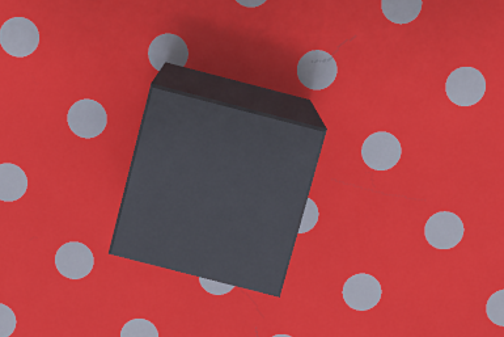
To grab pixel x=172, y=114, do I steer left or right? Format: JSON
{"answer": "left"}
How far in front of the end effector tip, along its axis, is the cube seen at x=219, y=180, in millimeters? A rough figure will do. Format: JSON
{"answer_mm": 83}
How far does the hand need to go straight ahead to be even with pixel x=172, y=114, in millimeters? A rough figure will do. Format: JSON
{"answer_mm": 84}
